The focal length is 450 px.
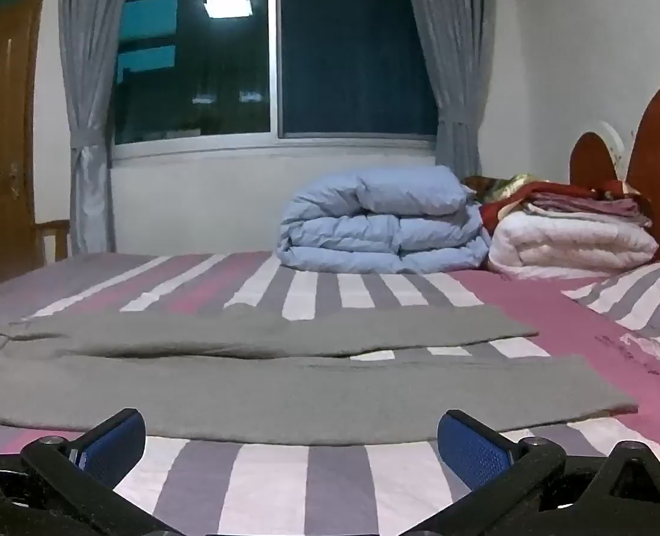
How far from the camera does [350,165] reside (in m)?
1.930

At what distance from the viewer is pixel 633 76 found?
1.047m

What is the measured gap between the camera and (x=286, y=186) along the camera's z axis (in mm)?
1905

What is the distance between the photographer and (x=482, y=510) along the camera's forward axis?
0.062 meters

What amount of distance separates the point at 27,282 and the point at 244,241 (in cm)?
103.8

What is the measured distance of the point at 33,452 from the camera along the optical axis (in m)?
0.071

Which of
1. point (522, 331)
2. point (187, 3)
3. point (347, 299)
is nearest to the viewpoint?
point (522, 331)

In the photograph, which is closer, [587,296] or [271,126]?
[587,296]

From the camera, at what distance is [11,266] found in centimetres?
176.9

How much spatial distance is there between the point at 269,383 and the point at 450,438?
35.1 centimetres

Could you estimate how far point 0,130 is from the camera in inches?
65.50

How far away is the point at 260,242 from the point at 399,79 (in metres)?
0.990

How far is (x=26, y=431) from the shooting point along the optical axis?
0.313 meters

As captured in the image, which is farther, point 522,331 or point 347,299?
point 347,299

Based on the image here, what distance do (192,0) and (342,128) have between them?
972mm

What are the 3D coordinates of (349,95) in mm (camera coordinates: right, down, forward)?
(97, -787, 1923)

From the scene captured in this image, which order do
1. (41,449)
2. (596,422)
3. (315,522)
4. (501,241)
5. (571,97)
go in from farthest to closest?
(571,97)
(501,241)
(596,422)
(315,522)
(41,449)

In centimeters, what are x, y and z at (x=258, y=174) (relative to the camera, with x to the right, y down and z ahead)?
(-30.6, -41.2, 189.1)

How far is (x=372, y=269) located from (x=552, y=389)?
68.8 cm

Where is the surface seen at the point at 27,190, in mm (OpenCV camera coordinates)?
(-1422, -405, 1737)

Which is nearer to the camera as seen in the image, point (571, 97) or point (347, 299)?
point (347, 299)

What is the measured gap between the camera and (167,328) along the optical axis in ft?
1.814

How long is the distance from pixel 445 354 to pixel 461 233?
620mm
